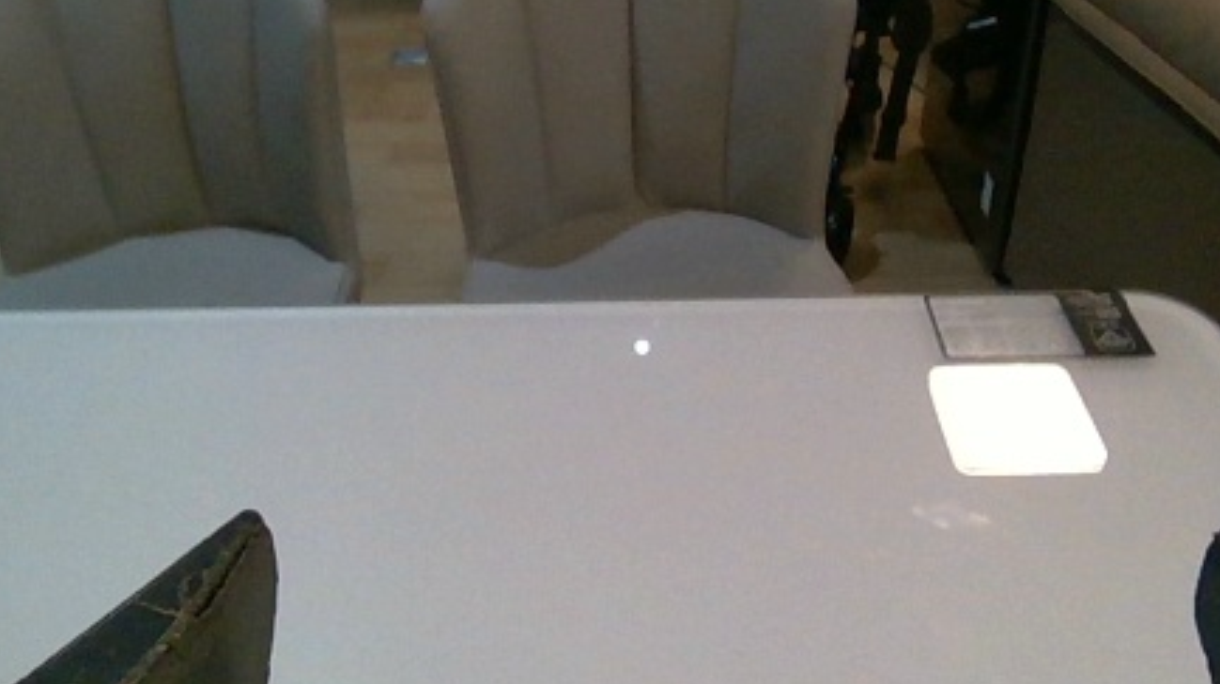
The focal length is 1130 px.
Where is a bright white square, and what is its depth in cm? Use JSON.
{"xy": [1015, 420], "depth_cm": 68.5}
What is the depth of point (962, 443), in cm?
66.8
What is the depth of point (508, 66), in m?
1.116
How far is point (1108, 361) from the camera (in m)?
0.735
